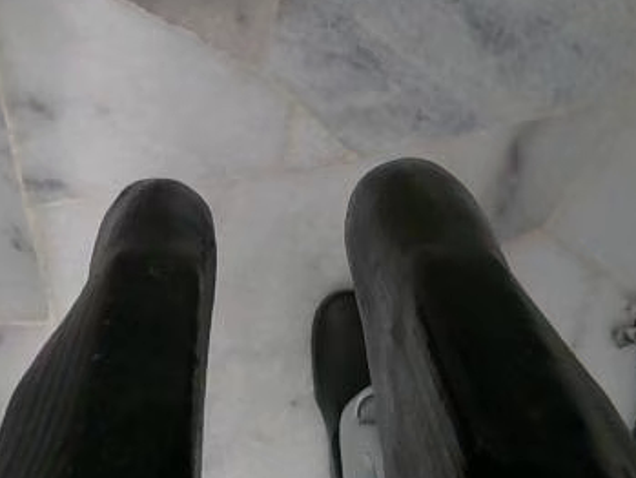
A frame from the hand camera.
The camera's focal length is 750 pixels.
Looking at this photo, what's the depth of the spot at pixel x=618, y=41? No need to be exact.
Its depth is about 635 mm.
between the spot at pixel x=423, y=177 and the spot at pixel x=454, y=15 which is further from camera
The more distant is the spot at pixel x=454, y=15.
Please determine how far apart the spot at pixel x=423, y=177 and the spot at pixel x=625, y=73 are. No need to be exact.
Roughly 604 mm in a straight line.
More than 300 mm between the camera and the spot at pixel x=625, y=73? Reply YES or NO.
YES
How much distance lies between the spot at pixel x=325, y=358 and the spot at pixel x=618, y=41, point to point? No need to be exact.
approx 360 mm
